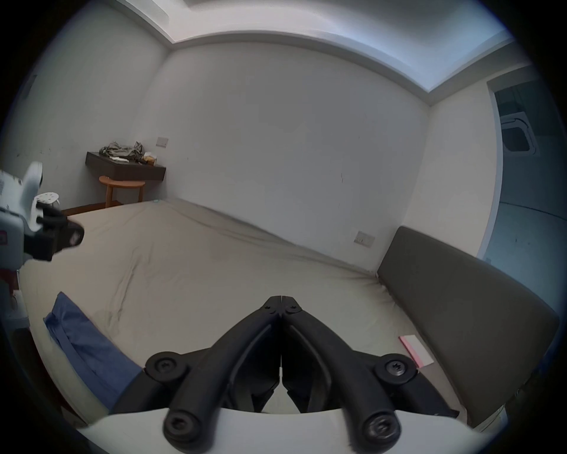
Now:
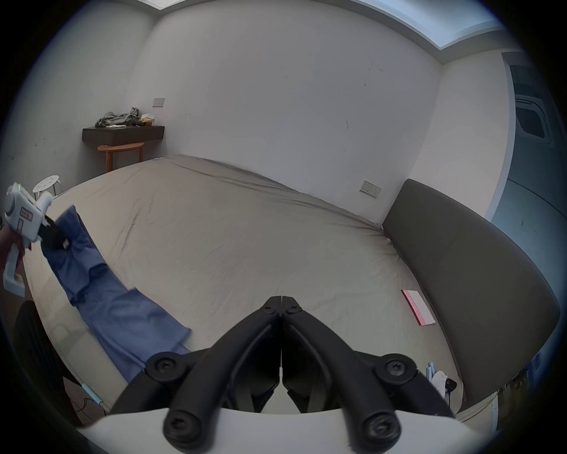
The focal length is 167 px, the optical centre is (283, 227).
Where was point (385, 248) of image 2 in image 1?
[381, 296]
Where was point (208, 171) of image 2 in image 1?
[206, 221]
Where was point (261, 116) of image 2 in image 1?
[260, 169]
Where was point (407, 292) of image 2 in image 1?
[404, 338]
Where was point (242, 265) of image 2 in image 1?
hidden
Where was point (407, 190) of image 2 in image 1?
[400, 237]
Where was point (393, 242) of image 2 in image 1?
[388, 289]
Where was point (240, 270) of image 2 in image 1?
hidden
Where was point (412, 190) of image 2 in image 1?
[405, 237]
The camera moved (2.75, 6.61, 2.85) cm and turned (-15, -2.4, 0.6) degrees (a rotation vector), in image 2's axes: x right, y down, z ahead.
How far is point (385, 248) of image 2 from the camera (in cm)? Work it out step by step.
Match in image 1: (381, 296)
Lens distortion: too large to triangulate
Depth by eye ≈ 98.0 cm
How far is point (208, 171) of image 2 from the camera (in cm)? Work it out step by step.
Match in image 1: (206, 221)
Lens distortion: too large to triangulate
Depth by eye ≈ 107.4 cm
